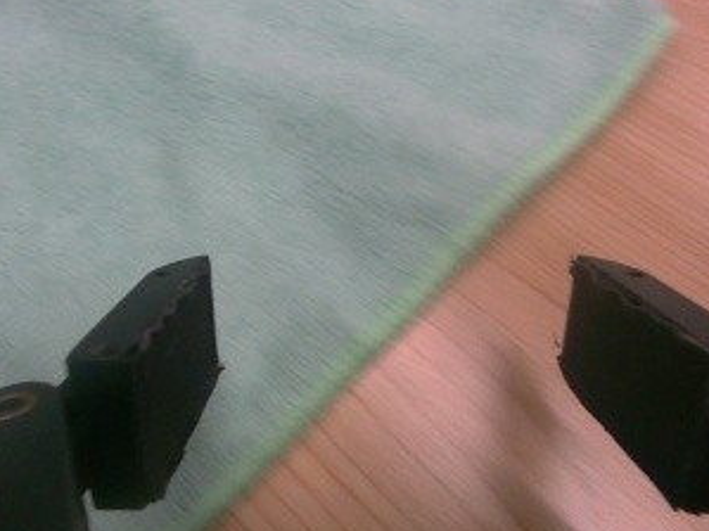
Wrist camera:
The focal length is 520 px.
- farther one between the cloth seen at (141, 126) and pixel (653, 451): The cloth seen at (141, 126)
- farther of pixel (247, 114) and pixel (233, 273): Pixel (247, 114)
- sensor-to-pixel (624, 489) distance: 11 centimetres
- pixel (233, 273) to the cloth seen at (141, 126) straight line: 6 centimetres
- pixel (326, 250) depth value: 14 centimetres
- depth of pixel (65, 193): 14 centimetres
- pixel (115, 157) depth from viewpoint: 15 centimetres
